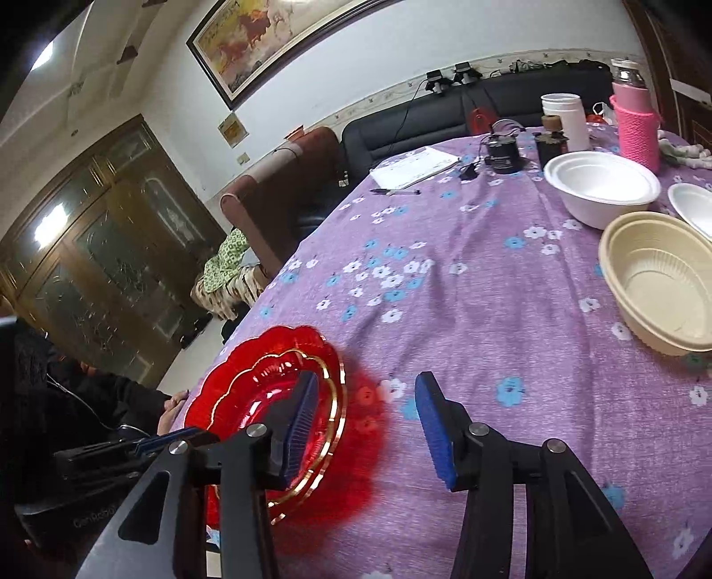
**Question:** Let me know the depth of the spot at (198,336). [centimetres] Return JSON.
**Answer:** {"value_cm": 247.6}

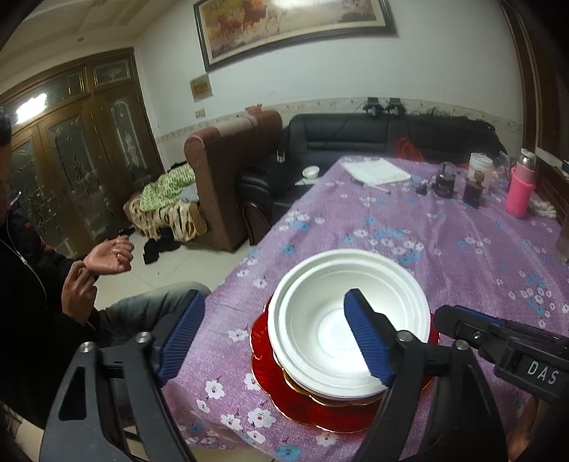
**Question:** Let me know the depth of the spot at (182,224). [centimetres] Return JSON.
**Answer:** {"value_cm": 162.5}

